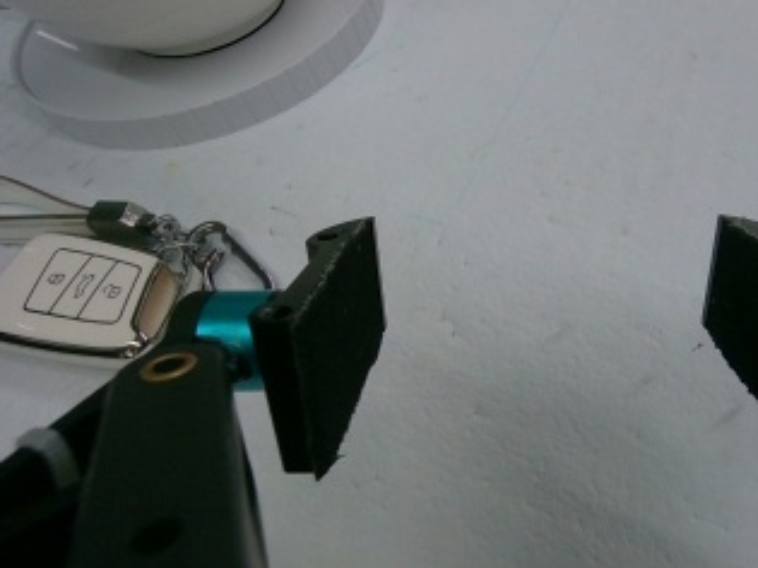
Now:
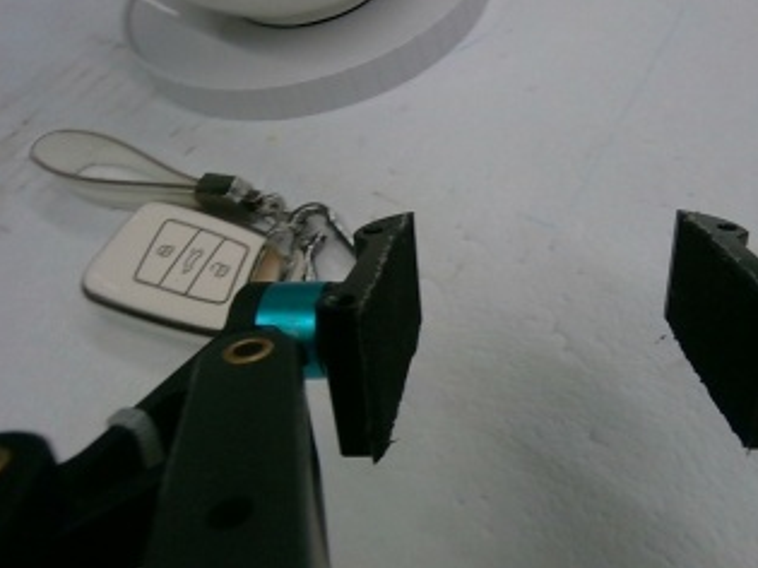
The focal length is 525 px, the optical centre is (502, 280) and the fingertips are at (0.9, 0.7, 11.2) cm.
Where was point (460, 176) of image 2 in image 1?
[355, 185]
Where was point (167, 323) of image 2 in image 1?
[58, 348]
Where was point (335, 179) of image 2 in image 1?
[234, 198]
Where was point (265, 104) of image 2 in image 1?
[162, 132]
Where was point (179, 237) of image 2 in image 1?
[70, 264]
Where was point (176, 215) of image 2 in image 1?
[68, 243]
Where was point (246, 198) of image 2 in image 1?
[139, 222]
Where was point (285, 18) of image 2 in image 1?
[178, 47]
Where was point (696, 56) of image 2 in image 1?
[573, 57]
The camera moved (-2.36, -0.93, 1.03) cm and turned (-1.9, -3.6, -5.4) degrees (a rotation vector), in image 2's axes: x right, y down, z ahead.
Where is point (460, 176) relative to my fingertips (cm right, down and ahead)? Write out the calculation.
In image 1: (355, 185)
Lens distortion: small
Without the rotation = (355, 185) rotated by (1.9, 3.6, 5.4) degrees = (399, 157)
Disparity in x = 399 − 460 = -61 px
Pixels from centre = 399 − 502 = -103 px
Depth = (focal length × move right − pixels from centre × move ahead) / disparity = (525 × (-2.36) − (-103) × 1.03) / (-61) = (-1239 − (-106.09)) / (-61) = -1132.91 / (-61) = 18.6 cm
Right of the camera = (x − centre x) × depth / focal length = (460 − 502) × 18.6 / 525 = -1.5 cm
Down from the camera = (y − centre y) × depth / focal length = (176 − 280) × 18.6 / 525 = -3.7 cm
From the fingertips = (right, down, depth) − fingertips = (-1.5, -3.7, 18.6) − (0.9, 0.7, 11.2) = (-2.4, -4.4, 7.4) cm
If I closed now, would that point be between the fingertips? no
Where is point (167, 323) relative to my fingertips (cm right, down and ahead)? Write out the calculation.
In image 1: (58, 348)
Lens distortion: small
Without the rotation = (58, 348) rotated by (1.9, 3.6, 5.4) degrees = (109, 289)
Disparity in x = 109 − 167 = -58 px
Pixels from centre = 109 − 502 = -393 px
Depth = (focal length × move right − pixels from centre × move ahead) / disparity = (525 × (-2.36) − (-393) × 1.03) / (-58) = (-1239 − (-404.79)) / (-58) = -834.21 / (-58) = 14.4 cm
Right of the camera = (x − centre x) × depth / focal length = (167 − 502) × 14.4 / 525 = -9.2 cm
Down from the camera = (y − centre y) × depth / focal length = (323 − 280) × 14.4 / 525 = 1.2 cm
From the fingertips = (right, down, depth) − fingertips = (-9.2, 1.2, 14.4) − (0.9, 0.7, 11.2) = (-10.1, 0.5, 3.2) cm
If I closed now, would that point be between the fingertips? no
